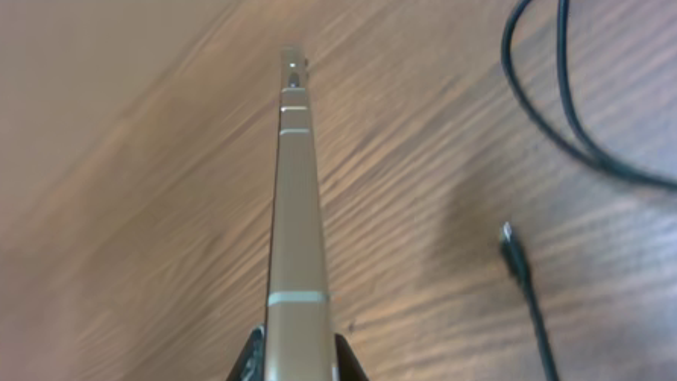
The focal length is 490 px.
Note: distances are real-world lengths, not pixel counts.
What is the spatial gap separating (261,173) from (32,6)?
308mm

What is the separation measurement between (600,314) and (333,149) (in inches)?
8.42

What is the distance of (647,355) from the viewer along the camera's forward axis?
0.752ft

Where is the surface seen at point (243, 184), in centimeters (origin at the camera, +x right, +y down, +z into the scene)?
(-8.7, -0.6, 44.8)

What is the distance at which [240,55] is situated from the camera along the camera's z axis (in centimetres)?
50.7

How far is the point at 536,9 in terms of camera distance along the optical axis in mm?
306

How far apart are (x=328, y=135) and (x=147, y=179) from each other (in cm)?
27.8

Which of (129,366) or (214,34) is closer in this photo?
(129,366)

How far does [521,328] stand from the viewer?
0.873 ft

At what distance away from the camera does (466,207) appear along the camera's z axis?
303 mm

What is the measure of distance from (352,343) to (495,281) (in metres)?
0.10

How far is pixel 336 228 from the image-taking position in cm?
36.4

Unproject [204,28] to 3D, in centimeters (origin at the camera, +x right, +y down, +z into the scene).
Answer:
(-15.5, -18.8, 55.6)

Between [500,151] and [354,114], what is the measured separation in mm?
124

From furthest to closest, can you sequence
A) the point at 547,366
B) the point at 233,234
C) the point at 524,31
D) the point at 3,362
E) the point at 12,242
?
1. the point at 12,242
2. the point at 3,362
3. the point at 233,234
4. the point at 524,31
5. the point at 547,366

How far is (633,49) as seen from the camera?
265 millimetres

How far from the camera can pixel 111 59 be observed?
563 mm

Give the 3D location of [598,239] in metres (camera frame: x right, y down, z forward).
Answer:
(0.130, 0.024, 0.253)

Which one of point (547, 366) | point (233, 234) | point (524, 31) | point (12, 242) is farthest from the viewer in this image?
point (12, 242)

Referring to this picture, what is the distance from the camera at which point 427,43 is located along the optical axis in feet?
1.16

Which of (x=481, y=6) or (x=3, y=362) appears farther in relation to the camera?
(x=3, y=362)

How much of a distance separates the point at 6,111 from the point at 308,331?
682 millimetres

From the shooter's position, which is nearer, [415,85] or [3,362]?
[415,85]
